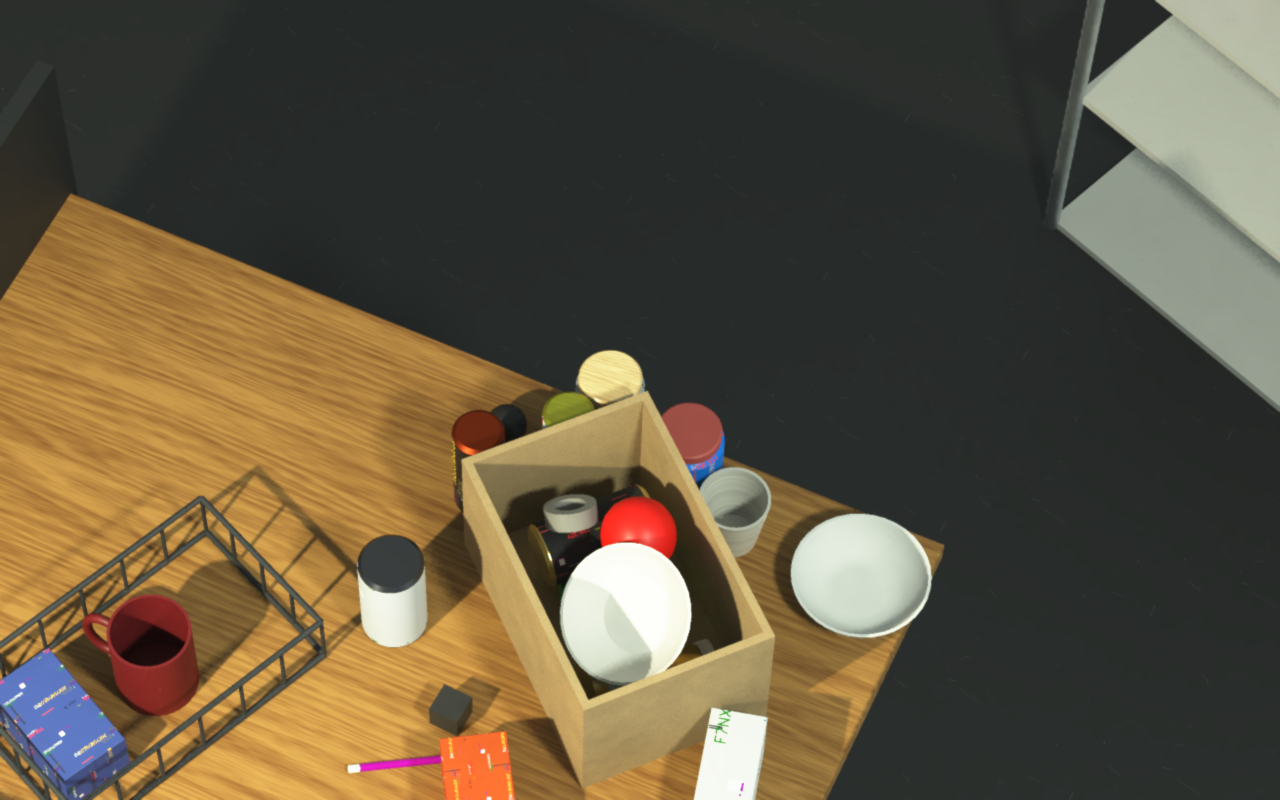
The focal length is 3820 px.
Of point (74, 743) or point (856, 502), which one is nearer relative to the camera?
point (74, 743)

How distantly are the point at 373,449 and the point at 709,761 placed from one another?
0.524 metres

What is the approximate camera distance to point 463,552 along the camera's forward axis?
3.893 metres

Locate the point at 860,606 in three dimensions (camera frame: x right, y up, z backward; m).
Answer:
(0.223, -0.209, -3.865)

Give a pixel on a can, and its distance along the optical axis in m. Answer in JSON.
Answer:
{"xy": [392, 590], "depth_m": 3.732}

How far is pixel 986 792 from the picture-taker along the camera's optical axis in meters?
4.503

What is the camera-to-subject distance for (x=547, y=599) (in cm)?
386.3

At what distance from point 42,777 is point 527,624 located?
0.489 m

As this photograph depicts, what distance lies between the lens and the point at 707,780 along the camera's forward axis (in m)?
3.682

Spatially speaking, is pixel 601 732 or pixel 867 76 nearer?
pixel 601 732

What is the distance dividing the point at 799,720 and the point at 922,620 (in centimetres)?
84.1

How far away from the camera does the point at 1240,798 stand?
14.783 feet

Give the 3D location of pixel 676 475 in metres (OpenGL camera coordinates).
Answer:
(0.036, -0.075, -3.770)

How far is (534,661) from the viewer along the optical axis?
3761 millimetres

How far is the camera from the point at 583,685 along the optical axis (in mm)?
3736

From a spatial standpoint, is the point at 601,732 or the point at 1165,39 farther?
the point at 1165,39

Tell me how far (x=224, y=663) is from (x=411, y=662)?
0.187 m

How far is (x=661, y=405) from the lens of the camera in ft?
15.653

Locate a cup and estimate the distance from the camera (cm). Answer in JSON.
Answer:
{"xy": [737, 506], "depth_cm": 390.7}
